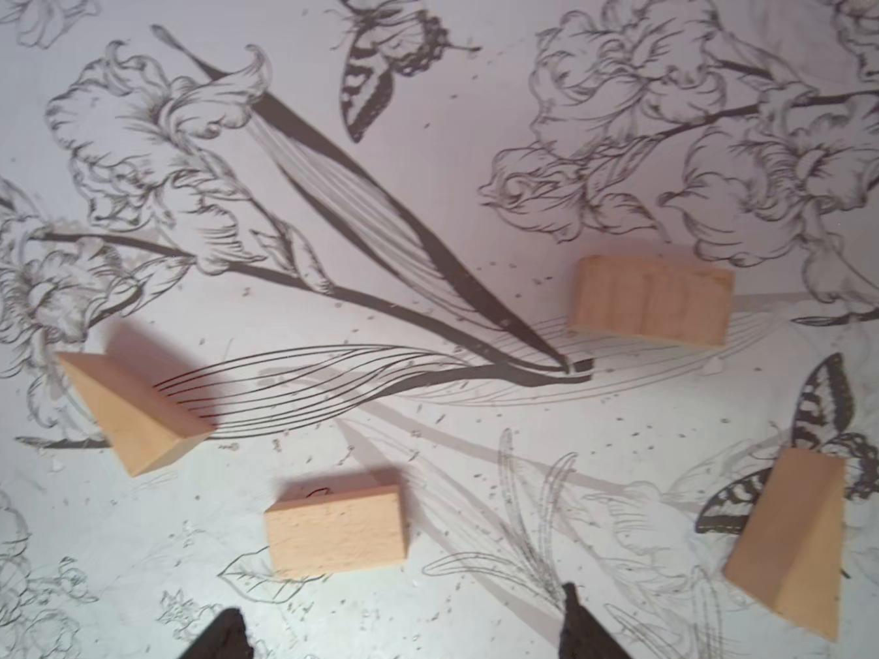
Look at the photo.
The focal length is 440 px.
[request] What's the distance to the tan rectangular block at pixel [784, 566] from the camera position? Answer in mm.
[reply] ~168 millimeters.
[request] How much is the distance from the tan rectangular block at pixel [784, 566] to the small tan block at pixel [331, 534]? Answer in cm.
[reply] ~17.8 centimeters.
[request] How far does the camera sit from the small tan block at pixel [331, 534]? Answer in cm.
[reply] ~19.0 centimeters.
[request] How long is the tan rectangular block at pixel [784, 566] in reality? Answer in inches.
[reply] ~2.5 inches.
